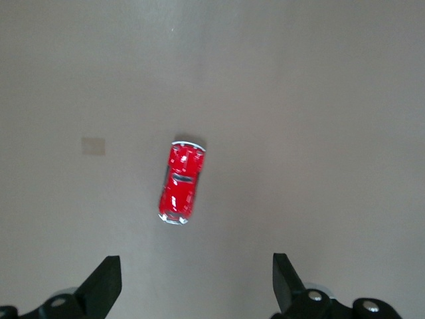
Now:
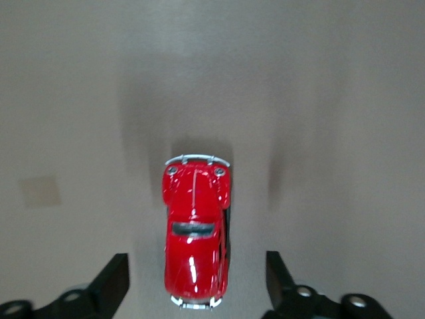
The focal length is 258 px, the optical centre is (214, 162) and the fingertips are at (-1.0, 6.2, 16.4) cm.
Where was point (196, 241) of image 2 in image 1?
[182, 184]
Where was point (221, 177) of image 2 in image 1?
[200, 156]
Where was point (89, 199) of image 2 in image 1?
[122, 155]
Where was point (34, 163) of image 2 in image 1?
[93, 129]
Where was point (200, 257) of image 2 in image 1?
[184, 192]
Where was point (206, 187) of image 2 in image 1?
[191, 159]
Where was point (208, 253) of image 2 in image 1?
[187, 191]
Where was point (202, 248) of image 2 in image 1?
[184, 189]
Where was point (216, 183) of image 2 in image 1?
[197, 158]
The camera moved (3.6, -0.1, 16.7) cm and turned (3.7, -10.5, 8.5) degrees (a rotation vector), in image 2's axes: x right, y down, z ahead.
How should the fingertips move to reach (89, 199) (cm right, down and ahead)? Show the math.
In image 1: (122, 155)
Lens distortion: small
Corrected for the turn = (122, 155) rotated by (-3.7, 10.5, -8.5) degrees = (173, 181)
Shift in x = 173 − 89 = 84 px
Pixels from centre = 173 − 214 = -41 px
Depth = (focal length × move right − pixels from centre × move ahead) ÷ shift = (258 × 3.6 − (-41) × 16.7) ÷ 84 = (928.8 − (-684.7)) ÷ 84 = 1613.5 ÷ 84 = 19.2 cm
Right of the camera = (x − centre x) × depth ÷ focal length = (89 − 214) × 19.2 ÷ 258 = -9.3 cm
Down from the camera = (y − centre y) × depth ÷ focal length = (199 − 162) × 19.2 ÷ 258 = 2.8 cm
Offset = (right, down, depth) − fingertips = (-9.3, 2.8, 19.2) − (-1.0, 6.2, 16.4) = (-8.3, -3.4, 2.8) cm
Between the fingers? no
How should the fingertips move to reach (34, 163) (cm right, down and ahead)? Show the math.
In image 1: (93, 129)
Lens distortion: small
Corrected for the turn = (93, 129) rotated by (-3.7, 10.5, -8.5) degrees = (145, 161)
Shift in x = 145 − 34 = 111 px
Pixels from centre = 145 − 214 = -69 px
Depth = (focal length × move right − pixels from centre × move ahead) ÷ shift = (258 × 3.6 − (-69) × 16.7) ÷ 111 = (928.8 − (-1152.3)) ÷ 111 = 2081.1 ÷ 111 = 18.7 cm
Right of the camera ≈ -13.2 cm
Down from the camera ≈ 0.1 cm
Offset = (right, down, depth) − fingertips = (-13.2, 0.1, 18.7) − (-1.0, 6.2, 16.4) = (-12.2, -6.1, 2.3) cm
Between the fingers? no
